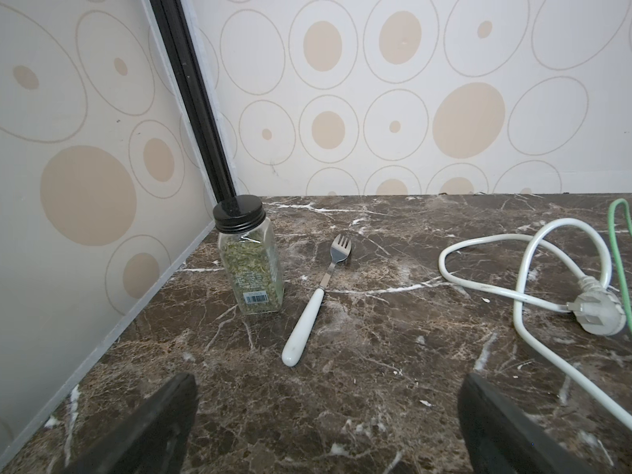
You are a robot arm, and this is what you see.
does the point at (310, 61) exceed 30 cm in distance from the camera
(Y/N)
Y

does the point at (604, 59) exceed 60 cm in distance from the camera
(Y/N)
N

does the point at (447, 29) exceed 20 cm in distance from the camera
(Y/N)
Y

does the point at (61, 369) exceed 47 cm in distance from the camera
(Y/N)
N

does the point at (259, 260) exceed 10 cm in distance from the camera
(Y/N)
Y

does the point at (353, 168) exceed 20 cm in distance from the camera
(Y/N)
Y

